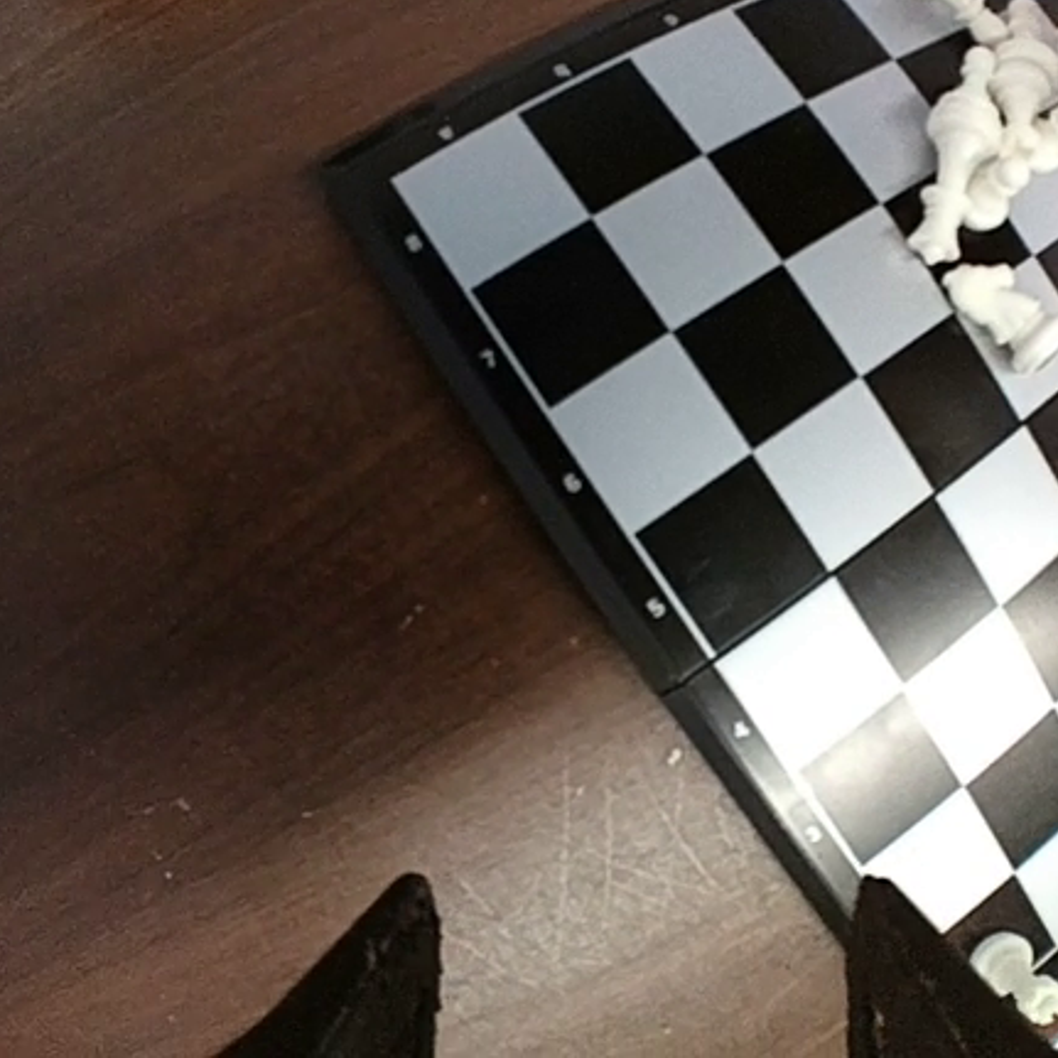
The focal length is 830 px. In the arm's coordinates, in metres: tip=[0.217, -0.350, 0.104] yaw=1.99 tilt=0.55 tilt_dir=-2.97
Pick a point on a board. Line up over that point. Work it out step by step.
Board: at (914, 578)
Spot straight below the gripper: (586, 762)
Error right in the picture ≈ 0.073 m
Error up in the picture ≈ 0.043 m
Picture right, in the arm's axes = (cos(yaw), sin(yaw)) = (cos(1.99), sin(1.99)) = (-0.407, 0.913)
Picture up, in the arm's axes = (-sin(yaw), cos(yaw)) = (-0.913, -0.407)
Move = error right × picture right + error up × picture up = 0.073 × (-0.407, 0.913) + 0.043 × (-0.913, -0.407) = (-0.069, 0.049) m
Target = tip + move = (0.217, -0.350) + (-0.069, 0.049) = (0.148, -0.301) m
Distance to move = √((-0.069)² + 0.049²) = 0.085 m
Lined up already (within 0.02 m)? 0.085 ≥ 0.02, so no
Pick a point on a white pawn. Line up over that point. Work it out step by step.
White pawn: at (1005, 961)
Spot straight below the gripper: (586, 762)
Error right in the picture ≈ 0.102 m
Error up in the picture ≈ -0.055 m
Picture right, in the arm's axes = (cos(yaw), sin(yaw)) = (cos(1.99), sin(1.99)) = (-0.407, 0.913)
Picture up, in the arm's axes = (-sin(yaw), cos(yaw)) = (-0.913, -0.407)
Move = error right × picture right + error up × picture up = 0.102 × (-0.407, 0.913) + (-0.055) × (-0.913, -0.407) = (0.009, 0.116) m
Target = tip + move = (0.217, -0.350) + (0.009, 0.116) = (0.226, -0.234) m
Distance to move = √(0.009² + 0.116²) = 0.116 m
Lined up already (within 0.02 m)? 0.116 ≥ 0.02, so no
